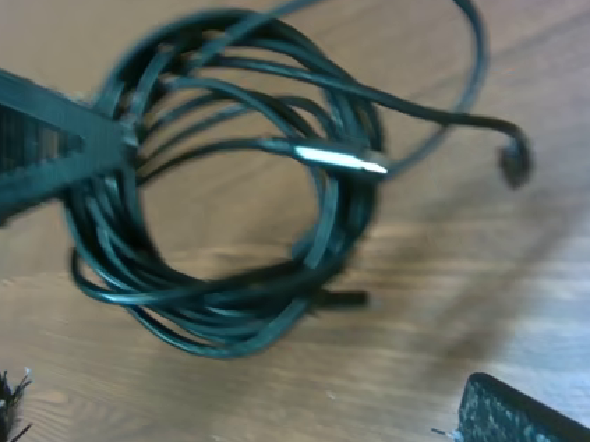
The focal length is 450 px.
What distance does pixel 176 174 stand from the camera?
0.526 metres

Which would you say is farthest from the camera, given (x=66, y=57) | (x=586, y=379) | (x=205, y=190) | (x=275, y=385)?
(x=66, y=57)

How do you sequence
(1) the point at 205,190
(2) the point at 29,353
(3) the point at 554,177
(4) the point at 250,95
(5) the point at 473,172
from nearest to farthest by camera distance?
1. (4) the point at 250,95
2. (3) the point at 554,177
3. (5) the point at 473,172
4. (1) the point at 205,190
5. (2) the point at 29,353

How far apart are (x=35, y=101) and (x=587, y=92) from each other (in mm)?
280

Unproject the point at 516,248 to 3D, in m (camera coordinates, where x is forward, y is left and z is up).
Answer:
(0.262, -0.121, -0.015)

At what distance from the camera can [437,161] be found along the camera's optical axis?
12.37 inches

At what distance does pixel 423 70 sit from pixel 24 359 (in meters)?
0.645

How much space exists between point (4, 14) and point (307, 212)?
65.1 centimetres

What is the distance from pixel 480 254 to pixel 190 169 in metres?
0.336

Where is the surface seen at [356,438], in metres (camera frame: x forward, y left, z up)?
(0.277, -0.037, -0.132)

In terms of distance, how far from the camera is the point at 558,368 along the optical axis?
0.230 metres

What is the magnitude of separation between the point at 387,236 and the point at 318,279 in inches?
6.80

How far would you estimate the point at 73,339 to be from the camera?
548mm

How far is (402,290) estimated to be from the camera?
295 millimetres

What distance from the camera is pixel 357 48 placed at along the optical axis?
0.404 m

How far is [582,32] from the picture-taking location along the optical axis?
285 millimetres

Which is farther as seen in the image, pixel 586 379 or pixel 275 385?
pixel 275 385

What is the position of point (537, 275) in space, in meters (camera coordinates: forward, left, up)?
(0.251, -0.126, -0.029)

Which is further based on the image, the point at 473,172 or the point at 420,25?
the point at 420,25

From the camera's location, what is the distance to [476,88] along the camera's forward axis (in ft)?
1.000

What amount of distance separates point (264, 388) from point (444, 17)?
0.308 meters

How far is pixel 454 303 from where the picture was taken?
0.272m

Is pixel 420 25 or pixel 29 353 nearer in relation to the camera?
pixel 420 25
